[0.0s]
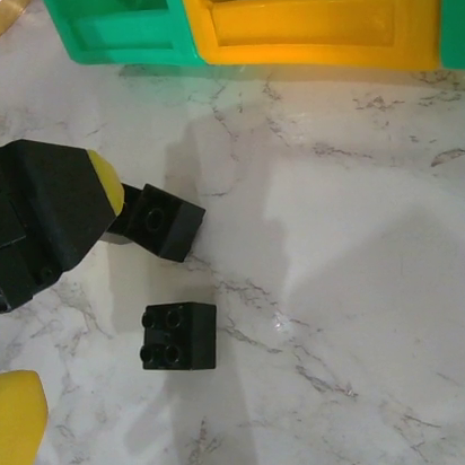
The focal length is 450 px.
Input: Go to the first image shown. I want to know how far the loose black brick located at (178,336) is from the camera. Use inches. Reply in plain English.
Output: The depth is 8.2in.
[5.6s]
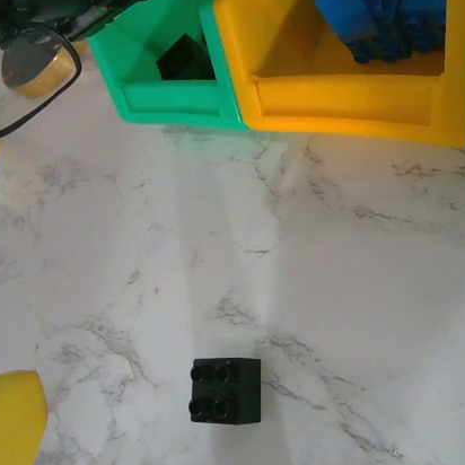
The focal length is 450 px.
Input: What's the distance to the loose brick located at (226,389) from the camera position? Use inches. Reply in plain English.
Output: It's roughly 8.6in from the lens.
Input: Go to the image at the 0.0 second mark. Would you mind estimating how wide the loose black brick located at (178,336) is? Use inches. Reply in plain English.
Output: Approximately 1.4in.
